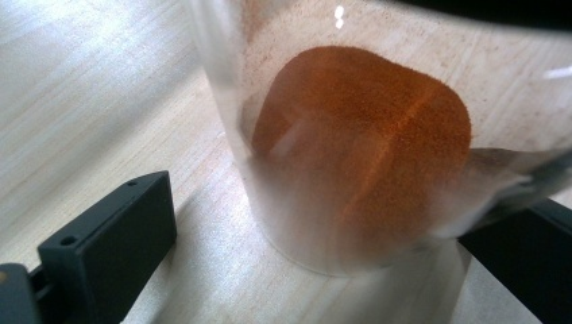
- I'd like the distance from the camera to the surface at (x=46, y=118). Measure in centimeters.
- 14 centimeters from the camera.
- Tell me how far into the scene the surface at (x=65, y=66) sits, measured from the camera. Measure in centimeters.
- Depth: 16 centimeters.
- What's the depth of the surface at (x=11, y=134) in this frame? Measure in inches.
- Estimated at 5 inches.
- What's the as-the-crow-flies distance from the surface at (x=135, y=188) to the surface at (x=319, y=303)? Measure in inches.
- 3 inches
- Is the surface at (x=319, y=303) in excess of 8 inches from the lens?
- no
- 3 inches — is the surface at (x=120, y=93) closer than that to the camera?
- no
